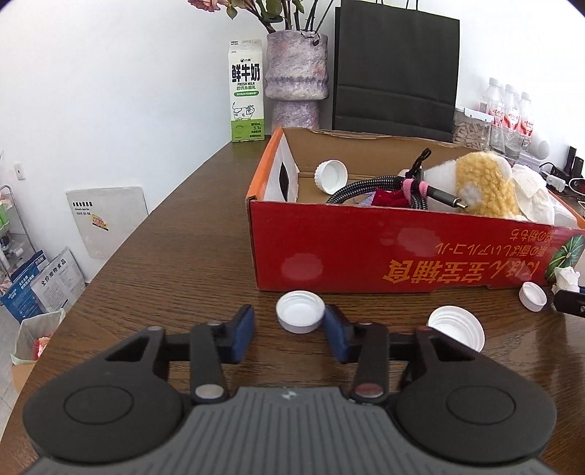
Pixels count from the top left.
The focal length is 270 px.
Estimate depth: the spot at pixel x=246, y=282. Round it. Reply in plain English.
The spot at pixel x=246, y=282 appears at a camera distance of 0.20 m.
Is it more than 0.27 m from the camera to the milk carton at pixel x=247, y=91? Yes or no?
Yes.
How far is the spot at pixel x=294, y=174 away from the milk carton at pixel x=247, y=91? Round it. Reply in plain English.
The real-world distance between the spot at pixel x=294, y=174 and the milk carton at pixel x=247, y=91 is approximately 0.30 m.
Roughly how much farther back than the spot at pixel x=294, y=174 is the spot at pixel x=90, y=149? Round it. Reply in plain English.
In this image, the spot at pixel x=90, y=149 is behind the spot at pixel x=294, y=174 by roughly 0.37 m.
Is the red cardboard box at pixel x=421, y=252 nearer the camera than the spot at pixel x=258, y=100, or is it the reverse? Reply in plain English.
In this photo, of the red cardboard box at pixel x=421, y=252 and the spot at pixel x=258, y=100, the one closer to the camera is the red cardboard box at pixel x=421, y=252.
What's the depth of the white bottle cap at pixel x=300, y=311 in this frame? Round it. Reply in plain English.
The white bottle cap at pixel x=300, y=311 lies at roughly 0.15 m from the camera.
